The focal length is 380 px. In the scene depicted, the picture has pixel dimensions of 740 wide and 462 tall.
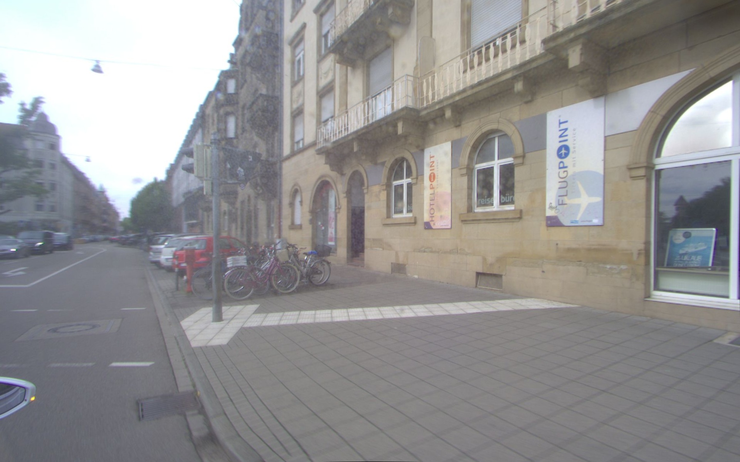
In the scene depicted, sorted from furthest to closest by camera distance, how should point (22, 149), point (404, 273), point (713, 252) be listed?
point (22, 149), point (404, 273), point (713, 252)

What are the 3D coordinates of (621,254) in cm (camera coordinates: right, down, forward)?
(426, 27, 644)

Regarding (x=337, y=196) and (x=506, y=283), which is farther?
(x=337, y=196)

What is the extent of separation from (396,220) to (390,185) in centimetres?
135

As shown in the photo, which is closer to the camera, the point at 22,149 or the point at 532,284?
the point at 532,284

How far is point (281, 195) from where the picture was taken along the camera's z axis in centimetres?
2185

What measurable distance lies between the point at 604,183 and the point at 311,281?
700cm

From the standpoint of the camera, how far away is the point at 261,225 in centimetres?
2535

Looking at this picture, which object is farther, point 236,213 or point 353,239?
point 236,213

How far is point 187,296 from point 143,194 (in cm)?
7944

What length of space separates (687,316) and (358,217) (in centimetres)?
1103

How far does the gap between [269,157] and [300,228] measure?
7614mm

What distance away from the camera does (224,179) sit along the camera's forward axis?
6.91 metres

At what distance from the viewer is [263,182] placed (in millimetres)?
22151

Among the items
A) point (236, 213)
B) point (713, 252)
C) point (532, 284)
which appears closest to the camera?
point (713, 252)

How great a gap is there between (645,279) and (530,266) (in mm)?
2121

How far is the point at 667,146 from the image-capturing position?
6099 millimetres

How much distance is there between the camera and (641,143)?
6.17m

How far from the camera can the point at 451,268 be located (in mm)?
9948

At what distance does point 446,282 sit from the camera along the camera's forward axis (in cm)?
1011

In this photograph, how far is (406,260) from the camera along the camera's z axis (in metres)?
11.6

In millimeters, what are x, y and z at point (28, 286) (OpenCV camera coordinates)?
(-10343, 1408, 11435)

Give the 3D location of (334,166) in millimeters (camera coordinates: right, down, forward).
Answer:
(-1428, -2739, 15063)
